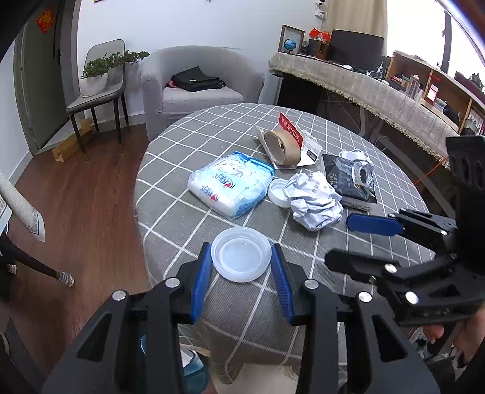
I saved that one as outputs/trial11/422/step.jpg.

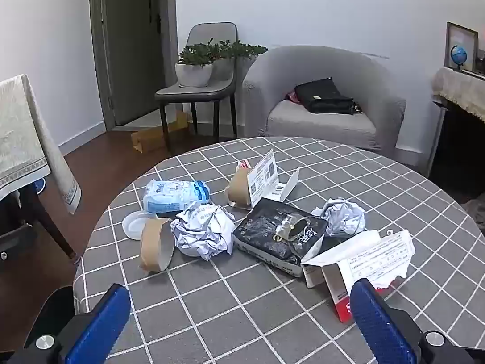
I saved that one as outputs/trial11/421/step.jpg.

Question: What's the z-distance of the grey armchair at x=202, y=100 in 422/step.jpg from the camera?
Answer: The camera depth at the grey armchair at x=202, y=100 in 422/step.jpg is 909 mm.

